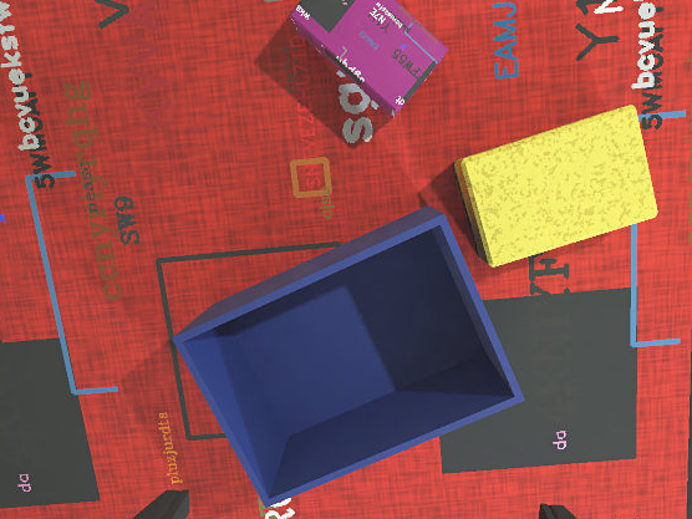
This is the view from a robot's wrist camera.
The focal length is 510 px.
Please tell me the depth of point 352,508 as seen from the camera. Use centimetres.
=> 31.2
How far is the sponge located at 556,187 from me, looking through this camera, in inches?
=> 9.7
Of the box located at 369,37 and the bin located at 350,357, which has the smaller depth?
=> box
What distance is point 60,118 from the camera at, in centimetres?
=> 28.2
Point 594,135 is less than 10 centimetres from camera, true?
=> No.
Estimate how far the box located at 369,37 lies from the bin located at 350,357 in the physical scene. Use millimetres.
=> 169
